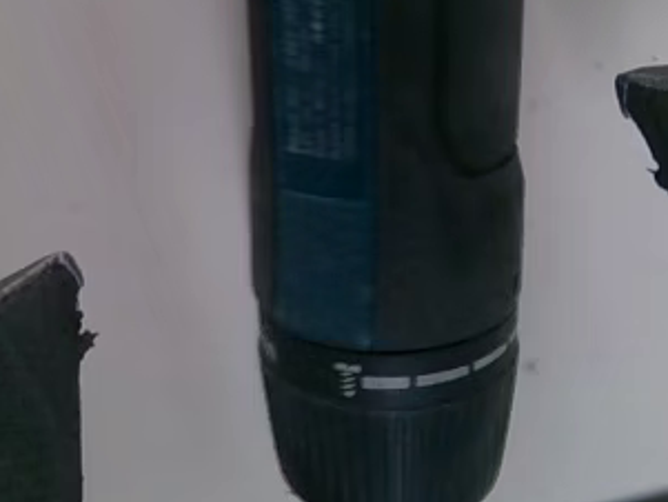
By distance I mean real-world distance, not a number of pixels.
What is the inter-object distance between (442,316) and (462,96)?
28mm

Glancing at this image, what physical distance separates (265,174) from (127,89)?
0.155 feet

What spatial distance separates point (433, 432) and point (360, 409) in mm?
10

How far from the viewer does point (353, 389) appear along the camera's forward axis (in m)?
0.115

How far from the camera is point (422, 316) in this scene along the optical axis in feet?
0.365

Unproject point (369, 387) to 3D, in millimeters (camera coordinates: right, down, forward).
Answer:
(4, 17, 115)

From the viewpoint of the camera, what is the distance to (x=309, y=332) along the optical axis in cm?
11.4

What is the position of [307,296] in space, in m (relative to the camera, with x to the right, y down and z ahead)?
(-0.004, 0.006, 0.113)

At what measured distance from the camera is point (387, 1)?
0.316ft

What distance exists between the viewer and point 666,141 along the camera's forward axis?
0.101 metres

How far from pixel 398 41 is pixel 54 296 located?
5.1 centimetres

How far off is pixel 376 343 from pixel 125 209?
63 mm

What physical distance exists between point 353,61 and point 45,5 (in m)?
0.071

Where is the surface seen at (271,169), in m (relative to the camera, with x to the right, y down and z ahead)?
(-0.008, -0.010, 0.109)

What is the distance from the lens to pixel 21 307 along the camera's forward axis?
9.4cm

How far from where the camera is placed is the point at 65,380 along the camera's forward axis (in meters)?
0.100

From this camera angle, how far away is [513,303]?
0.119 meters

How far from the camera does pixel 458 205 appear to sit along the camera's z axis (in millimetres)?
107
